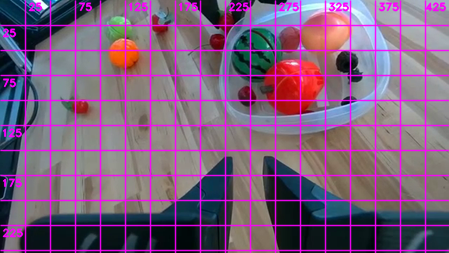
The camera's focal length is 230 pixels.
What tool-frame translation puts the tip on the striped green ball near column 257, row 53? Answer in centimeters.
2.4 cm right, 4.3 cm up, 18.8 cm forward.
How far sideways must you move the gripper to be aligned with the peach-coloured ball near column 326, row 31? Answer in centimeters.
10.0 cm right.
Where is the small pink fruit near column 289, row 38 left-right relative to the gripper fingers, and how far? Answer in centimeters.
7.0 cm right.
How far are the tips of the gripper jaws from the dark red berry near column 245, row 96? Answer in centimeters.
18.6 cm.
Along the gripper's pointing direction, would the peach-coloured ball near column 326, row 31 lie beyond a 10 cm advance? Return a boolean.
True
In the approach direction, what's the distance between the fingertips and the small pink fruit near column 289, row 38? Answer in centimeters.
22.7 cm.
